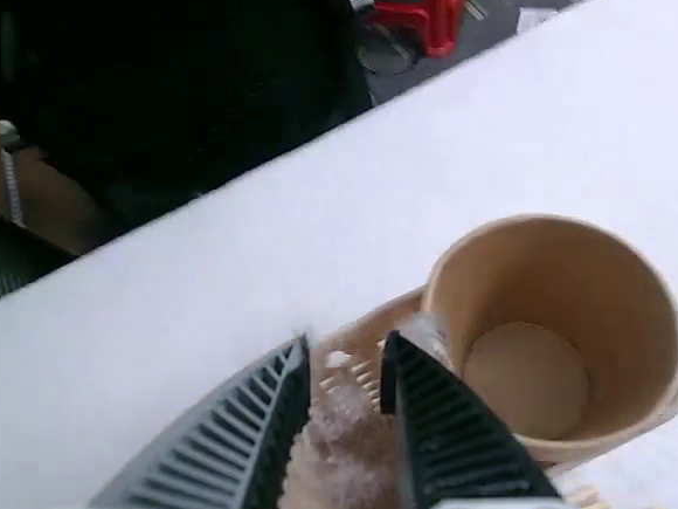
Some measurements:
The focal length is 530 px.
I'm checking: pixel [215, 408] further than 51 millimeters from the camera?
Yep.
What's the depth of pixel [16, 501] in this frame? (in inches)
Approximately 13.9 inches.
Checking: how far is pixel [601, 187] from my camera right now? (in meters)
The depth is 0.378 meters.
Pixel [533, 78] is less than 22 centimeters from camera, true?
Nope.
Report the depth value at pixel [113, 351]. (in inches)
15.3 inches, roughly.
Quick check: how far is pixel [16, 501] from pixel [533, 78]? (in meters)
That's roughly 0.489 meters.
